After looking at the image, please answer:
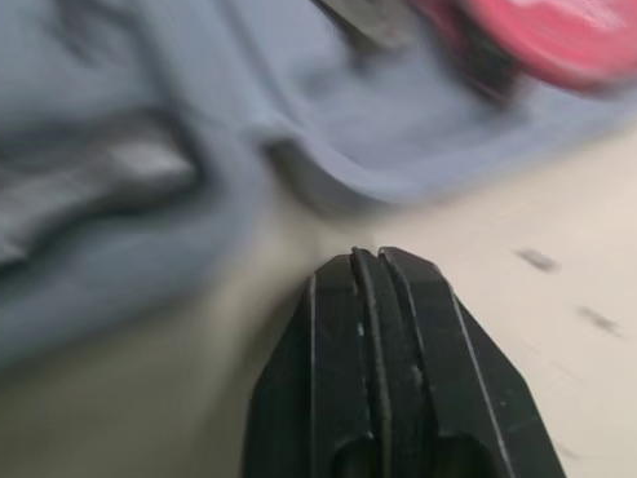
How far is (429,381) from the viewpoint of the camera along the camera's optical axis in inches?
2.41

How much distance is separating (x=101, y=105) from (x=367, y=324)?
5.2cm

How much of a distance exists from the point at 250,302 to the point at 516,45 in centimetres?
7.4

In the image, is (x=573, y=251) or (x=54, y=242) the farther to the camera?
(x=573, y=251)

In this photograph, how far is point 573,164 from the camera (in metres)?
0.113

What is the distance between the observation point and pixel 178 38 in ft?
0.271

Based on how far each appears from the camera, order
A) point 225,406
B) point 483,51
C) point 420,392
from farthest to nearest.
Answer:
point 483,51 > point 225,406 > point 420,392

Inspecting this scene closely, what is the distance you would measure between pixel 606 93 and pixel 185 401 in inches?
4.11

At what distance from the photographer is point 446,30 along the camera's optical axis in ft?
0.362

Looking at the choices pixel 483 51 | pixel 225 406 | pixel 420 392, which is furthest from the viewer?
pixel 483 51

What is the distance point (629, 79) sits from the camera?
10.6cm

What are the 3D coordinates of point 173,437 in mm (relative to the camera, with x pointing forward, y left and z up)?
(80, 22, -31)

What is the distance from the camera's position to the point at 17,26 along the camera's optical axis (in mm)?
80

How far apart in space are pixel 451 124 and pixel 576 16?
0.037 m

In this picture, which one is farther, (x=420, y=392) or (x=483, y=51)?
(x=483, y=51)

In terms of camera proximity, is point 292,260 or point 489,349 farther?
point 292,260

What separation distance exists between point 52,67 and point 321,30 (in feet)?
0.153

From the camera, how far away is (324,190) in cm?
9.1

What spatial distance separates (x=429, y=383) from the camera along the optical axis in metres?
0.061

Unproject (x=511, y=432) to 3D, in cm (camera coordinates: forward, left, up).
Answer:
(5.8, -2.2, -2.2)

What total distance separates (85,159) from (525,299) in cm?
8.3

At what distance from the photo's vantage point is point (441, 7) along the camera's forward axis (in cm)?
11.0

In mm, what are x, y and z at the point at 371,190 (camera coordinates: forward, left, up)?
(88, -9, 8)
